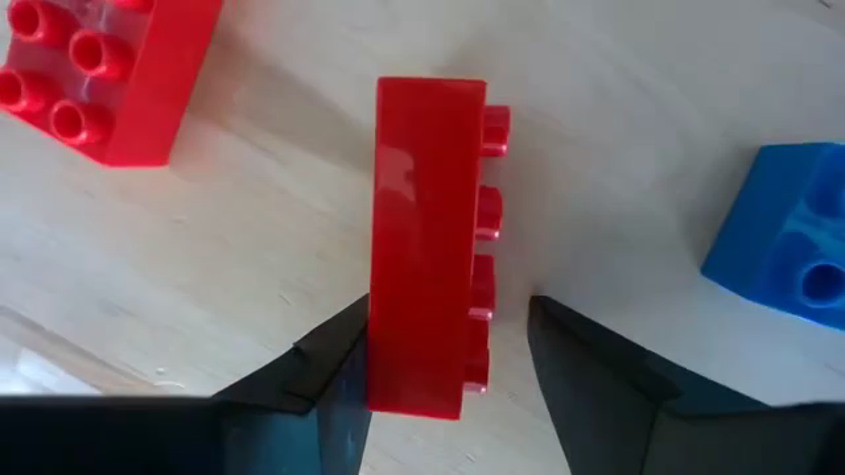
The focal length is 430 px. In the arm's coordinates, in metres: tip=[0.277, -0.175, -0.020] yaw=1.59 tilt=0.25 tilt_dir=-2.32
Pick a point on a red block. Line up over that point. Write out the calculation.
Red block: pixel (425, 251)
Spot straight below the gripper: (464, 316)
Gap right in the image ≈ -0.006 m
Gap up in the image ≈ 0.022 m
Image right, in the arm's axes = (cos(yaw), sin(yaw)) = (cos(1.59), sin(1.59)) = (-0.019, 1.000)
Image up, in the arm's axes = (-sin(yaw), cos(yaw)) = (-1.000, -0.019)
Move = gap right × image right + gap up × image up = -0.006 × (-0.019, 1.000) + 0.022 × (-1.000, -0.019) = (-0.022, -0.006) m
Goal = tip + move = (0.277, -0.175) + (-0.022, -0.006) = (0.255, -0.181) m
Distance to move = √((-0.022)² + (-0.006)²) = 0.023 m
Lined up to begin with (within 0.02 m)? 0.023 ≥ 0.02, so no
